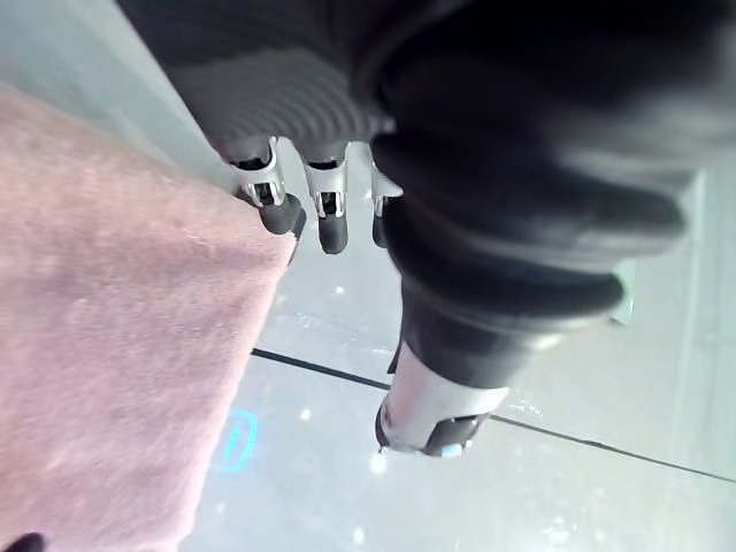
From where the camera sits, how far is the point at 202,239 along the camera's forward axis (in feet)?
0.762

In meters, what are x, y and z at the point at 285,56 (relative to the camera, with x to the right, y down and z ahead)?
(-0.017, -0.043, 0.066)

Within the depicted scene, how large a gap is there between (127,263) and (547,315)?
0.235 m

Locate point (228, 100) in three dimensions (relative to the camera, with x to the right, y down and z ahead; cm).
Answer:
(-3.3, -4.1, 7.8)

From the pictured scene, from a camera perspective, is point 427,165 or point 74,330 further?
point 74,330

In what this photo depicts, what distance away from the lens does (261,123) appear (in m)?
0.085

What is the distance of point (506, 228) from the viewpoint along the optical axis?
0.206 feet

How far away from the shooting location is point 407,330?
0.295ft

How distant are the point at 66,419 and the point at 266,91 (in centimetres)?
22.3

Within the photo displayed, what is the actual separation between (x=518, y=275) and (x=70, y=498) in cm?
26.7

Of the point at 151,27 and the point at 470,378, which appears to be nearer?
the point at 151,27

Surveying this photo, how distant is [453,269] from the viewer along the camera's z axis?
2.81 inches

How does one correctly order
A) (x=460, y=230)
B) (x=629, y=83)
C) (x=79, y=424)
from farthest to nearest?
(x=79, y=424) > (x=460, y=230) > (x=629, y=83)

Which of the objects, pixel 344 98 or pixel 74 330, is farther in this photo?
pixel 74 330

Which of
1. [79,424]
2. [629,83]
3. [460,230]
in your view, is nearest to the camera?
[629,83]

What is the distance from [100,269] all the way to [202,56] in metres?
0.192

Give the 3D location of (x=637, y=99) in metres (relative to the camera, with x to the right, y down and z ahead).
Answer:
(0.034, -0.024, 0.045)

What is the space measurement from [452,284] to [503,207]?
0.061 ft

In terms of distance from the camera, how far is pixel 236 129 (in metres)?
0.088

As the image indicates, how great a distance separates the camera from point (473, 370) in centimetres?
8.4

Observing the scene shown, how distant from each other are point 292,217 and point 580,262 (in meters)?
0.147

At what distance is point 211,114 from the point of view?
0.276ft

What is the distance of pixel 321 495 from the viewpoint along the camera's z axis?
30.2 centimetres
